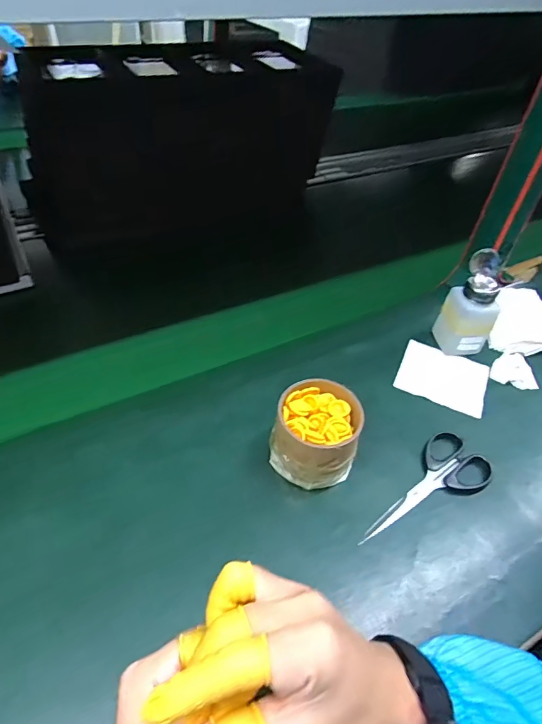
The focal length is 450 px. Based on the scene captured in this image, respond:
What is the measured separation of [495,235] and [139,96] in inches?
22.98

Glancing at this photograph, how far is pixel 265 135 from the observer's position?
2.517ft

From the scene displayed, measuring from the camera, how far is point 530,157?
49.5cm

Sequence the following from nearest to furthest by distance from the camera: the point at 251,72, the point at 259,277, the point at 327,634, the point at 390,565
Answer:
the point at 327,634
the point at 390,565
the point at 251,72
the point at 259,277

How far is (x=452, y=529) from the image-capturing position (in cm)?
42.1

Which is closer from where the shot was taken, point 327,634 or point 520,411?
point 327,634

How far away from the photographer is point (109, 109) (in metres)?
0.718

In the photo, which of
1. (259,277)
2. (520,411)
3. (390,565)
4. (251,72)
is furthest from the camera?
(259,277)

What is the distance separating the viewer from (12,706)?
311 millimetres

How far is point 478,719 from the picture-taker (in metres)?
0.257

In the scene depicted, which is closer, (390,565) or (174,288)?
(390,565)

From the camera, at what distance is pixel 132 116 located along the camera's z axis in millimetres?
731

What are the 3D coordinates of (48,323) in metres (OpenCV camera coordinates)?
(-0.395, -0.069, 0.792)

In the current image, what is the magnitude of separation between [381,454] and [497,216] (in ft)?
1.085

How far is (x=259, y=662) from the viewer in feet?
0.679

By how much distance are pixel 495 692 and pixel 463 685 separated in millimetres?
18

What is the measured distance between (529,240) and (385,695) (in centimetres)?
68.7

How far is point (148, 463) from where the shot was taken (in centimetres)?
45.8

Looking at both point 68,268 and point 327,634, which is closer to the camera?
point 327,634

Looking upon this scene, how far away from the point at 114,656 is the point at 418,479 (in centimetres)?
30.9

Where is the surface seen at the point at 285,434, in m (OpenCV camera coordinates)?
(0.013, 0.066, 0.406)

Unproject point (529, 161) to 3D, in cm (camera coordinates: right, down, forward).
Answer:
(28.9, -22.4, 49.8)

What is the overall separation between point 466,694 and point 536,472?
27.0 cm
